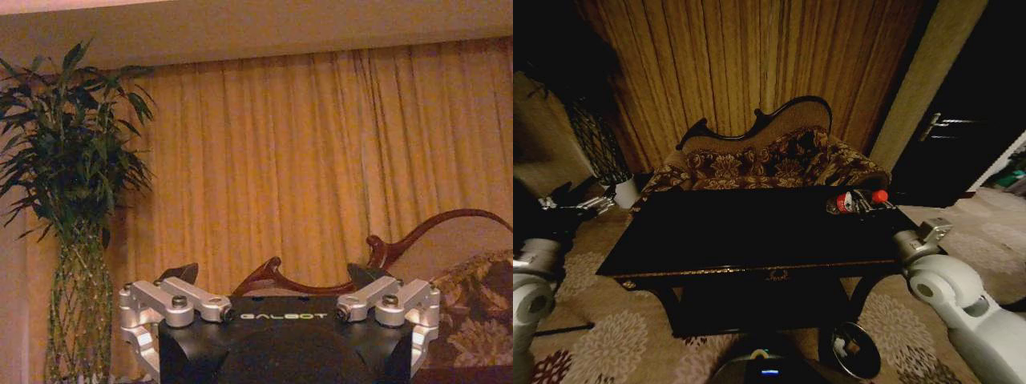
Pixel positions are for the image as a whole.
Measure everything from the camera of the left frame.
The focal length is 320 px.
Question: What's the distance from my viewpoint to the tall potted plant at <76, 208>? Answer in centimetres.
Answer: 159.0 cm.

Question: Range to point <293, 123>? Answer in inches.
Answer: 91.6 in or so.

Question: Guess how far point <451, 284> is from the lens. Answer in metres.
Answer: 1.445 m or so.

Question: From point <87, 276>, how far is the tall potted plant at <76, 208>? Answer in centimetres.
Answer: I'd say 36.1 cm.

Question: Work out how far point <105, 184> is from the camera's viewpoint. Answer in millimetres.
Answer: The depth is 1574 mm.

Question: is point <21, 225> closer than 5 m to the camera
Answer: yes

